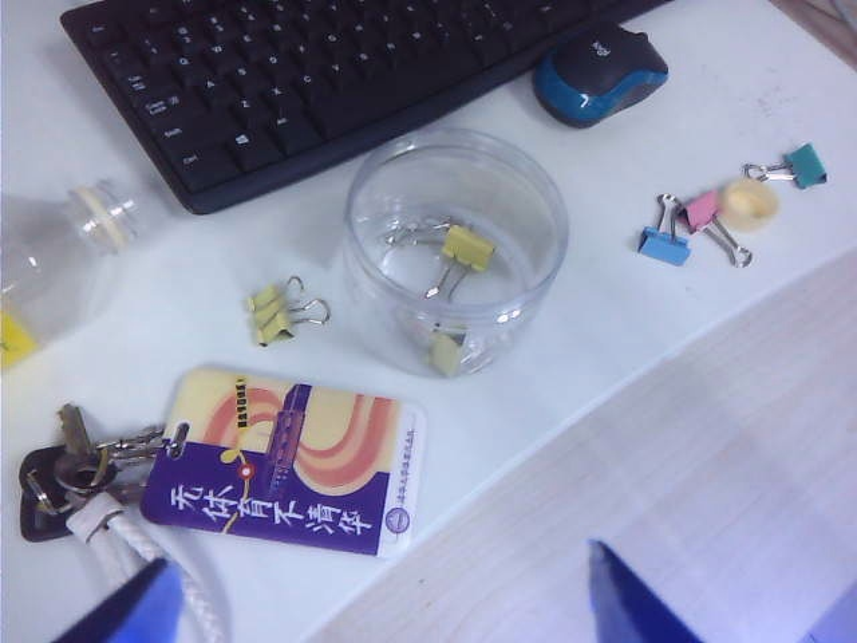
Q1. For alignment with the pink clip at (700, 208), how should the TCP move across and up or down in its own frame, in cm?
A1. Shift 16.0 cm right and 3.6 cm down.

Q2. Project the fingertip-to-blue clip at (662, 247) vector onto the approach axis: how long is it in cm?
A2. Roughly 26.0 cm.

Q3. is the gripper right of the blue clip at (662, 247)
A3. No.

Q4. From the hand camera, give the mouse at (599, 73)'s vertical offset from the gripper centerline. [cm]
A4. Just 3.3 cm up.

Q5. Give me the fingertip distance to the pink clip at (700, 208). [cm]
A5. I'd put it at 32.9 cm.

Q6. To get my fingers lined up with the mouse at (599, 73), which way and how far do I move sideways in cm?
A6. Roughly 10.1 cm right for the mouse at (599, 73).

